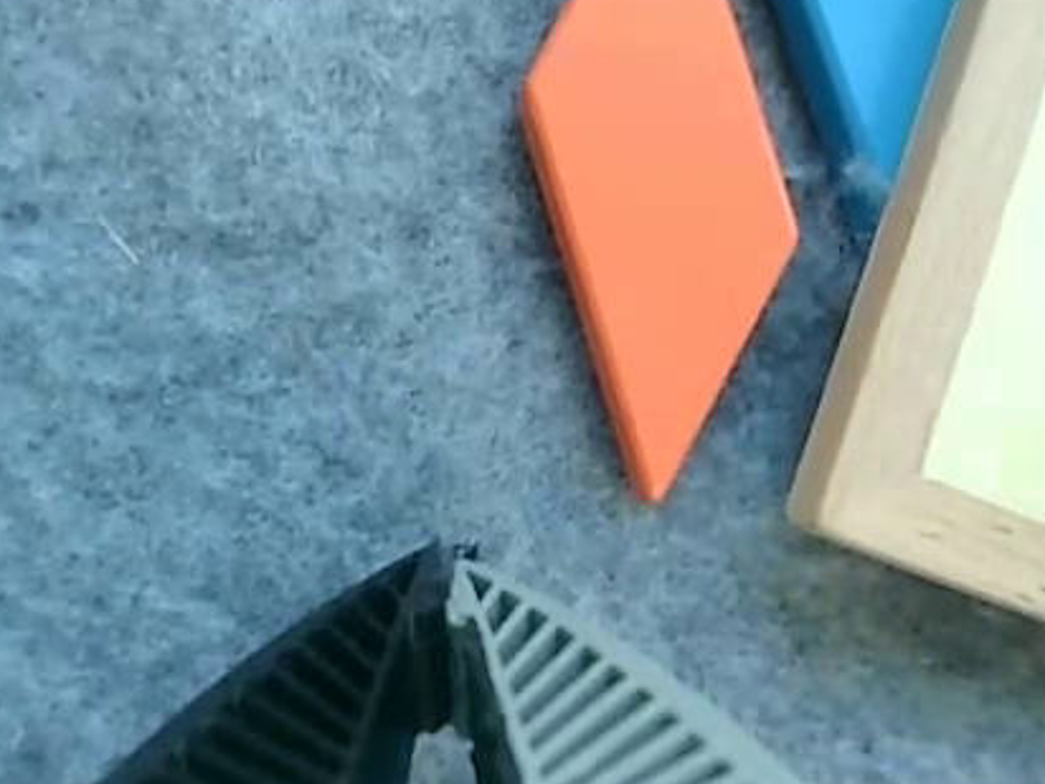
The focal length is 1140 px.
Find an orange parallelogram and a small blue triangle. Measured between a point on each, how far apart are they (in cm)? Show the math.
Orange parallelogram: at (648, 130), depth ≈ 12.6 cm
Small blue triangle: at (861, 8), depth ≈ 13.0 cm
Difference across the image ≈ 2.8 cm
Depth difference = 13.0 − 12.6 = 0.4 cm
Straight-line distance = √(difference across the image² + depth difference²) = √(2.8² + 0.4²) = 2.8 cm
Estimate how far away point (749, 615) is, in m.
0.135
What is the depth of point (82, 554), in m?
0.127
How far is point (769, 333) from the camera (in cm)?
13.6
